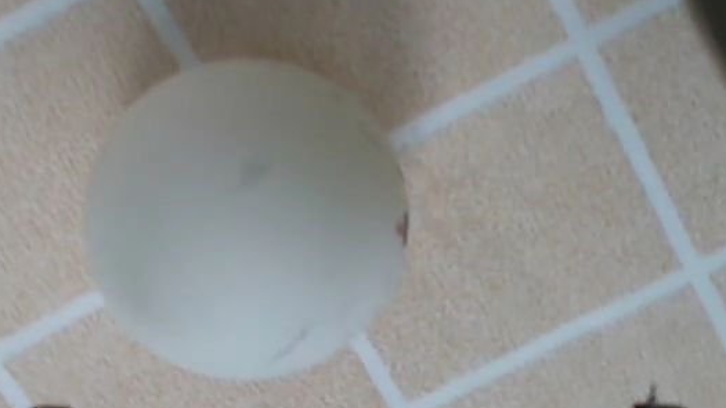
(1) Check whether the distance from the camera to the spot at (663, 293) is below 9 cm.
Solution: no
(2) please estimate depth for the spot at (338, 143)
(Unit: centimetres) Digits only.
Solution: 13.4
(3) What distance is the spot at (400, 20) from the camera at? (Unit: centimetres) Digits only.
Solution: 16.2
